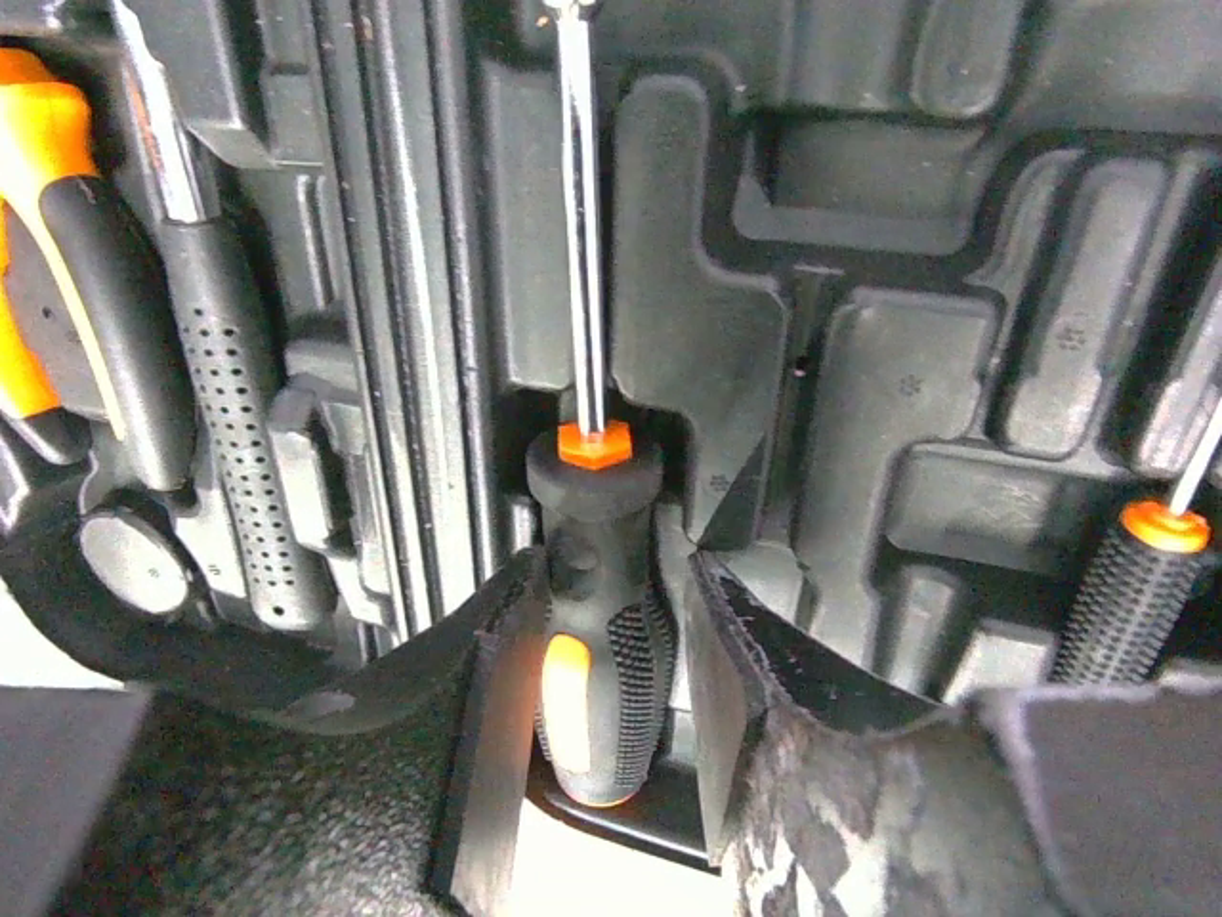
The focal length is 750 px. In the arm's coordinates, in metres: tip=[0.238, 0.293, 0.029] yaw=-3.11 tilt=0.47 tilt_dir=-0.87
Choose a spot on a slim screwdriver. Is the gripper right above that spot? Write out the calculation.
Slim screwdriver: pixel (592, 472)
Spot straight below the gripper: (614, 560)
Gap right in the picture ≈ -0.002 m
Gap up in the picture ≈ 0.023 m
Picture right, in the arm's axes = (cos(yaw), sin(yaw)) = (cos(-3.11), sin(-3.11)) = (-1.000, -0.032)
Picture up, in the arm's axes = (-sin(yaw), cos(yaw)) = (0.032, -1.000)
Move = gap right × picture right + gap up × picture up = -0.002 × (-1.000, -0.032) + 0.023 × (0.032, -1.000) = (0.003, -0.023) m
Goal = tip + move = (0.238, 0.293) + (0.003, -0.023) = (0.241, 0.270) m
Distance to move = √(0.003² + (-0.023)²) = 0.023 m
Lined up (within 0.02 m)? 0.023 ≥ 0.02, so no
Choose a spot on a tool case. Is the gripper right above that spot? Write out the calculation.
Tool case: pixel (913, 262)
Spot straight below the gripper: (614, 560)
Gap right in the picture ≈ 0.046 m
Gap up in the picture ≈ 0.060 m
Picture right, in the arm's axes = (cos(yaw), sin(yaw)) = (cos(-3.11), sin(-3.11)) = (-1.000, -0.032)
Picture up, in the arm's axes = (-sin(yaw), cos(yaw)) = (0.032, -1.000)
Move = gap right × picture right + gap up × picture up = 0.046 × (-1.000, -0.032) + 0.060 × (0.032, -1.000) = (-0.044, -0.061) m
Goal = tip + move = (0.238, 0.293) + (-0.044, -0.061) = (0.194, 0.232) m
Distance to move = √((-0.044)² + (-0.061)²) = 0.075 m
Lined up (within 0.02 m)? 0.075 ≥ 0.02, so no
